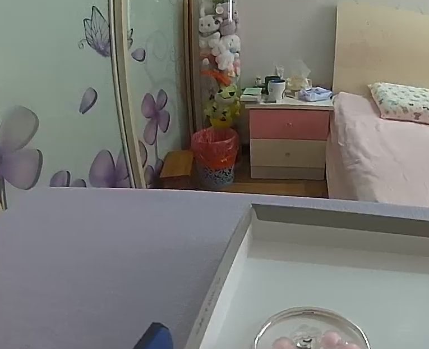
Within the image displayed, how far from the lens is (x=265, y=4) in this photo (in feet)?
6.258

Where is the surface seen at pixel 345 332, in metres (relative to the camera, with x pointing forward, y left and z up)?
(0.185, -0.078, -0.097)

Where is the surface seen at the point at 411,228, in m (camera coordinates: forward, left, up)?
(0.236, -0.153, -0.039)

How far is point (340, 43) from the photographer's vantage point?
1.829 m

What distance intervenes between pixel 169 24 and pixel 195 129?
2.441ft

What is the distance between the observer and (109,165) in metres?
1.372

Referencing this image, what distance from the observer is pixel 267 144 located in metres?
1.907

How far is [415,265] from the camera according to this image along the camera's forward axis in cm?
22.8

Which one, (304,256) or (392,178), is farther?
(392,178)

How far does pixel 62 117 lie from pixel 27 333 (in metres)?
0.968

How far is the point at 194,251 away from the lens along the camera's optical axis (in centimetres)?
28.5

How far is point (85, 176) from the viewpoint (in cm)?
121.0

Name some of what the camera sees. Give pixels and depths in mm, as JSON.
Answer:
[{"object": "white tray", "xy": [419, 250], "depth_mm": 235}, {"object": "nightstand", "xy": [288, 138], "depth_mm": 1860}]

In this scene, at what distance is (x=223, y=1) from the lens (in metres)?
1.786

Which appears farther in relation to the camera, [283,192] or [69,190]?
[283,192]

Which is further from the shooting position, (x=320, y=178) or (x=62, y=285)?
(x=320, y=178)

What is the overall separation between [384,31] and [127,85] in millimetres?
1439

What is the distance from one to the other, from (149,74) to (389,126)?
115.9 centimetres
